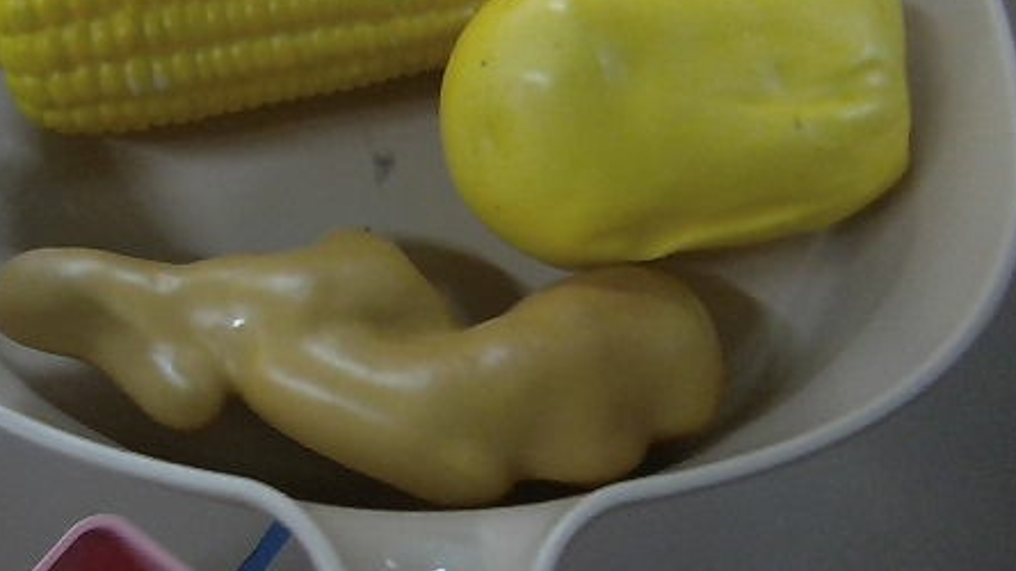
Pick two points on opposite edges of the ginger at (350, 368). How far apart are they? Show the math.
True size ≈ 3.7 cm
Edge pixels: (339, 460), (367, 233)
Size in pixels = √((367 - 339)² + (460 - 233)²) = 229 px
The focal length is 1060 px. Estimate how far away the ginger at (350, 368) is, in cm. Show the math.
Depth = focal length × true size / size in pixels = 1060 × 3.7 / 229 = 17.1 cm
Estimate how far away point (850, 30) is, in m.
0.18
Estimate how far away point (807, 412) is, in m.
0.16
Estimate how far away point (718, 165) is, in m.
0.17
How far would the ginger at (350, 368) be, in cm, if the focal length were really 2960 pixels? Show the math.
Depth = focal length × true size / size in pixels = 2960 × 3.7 / 229 = 47.8 cm
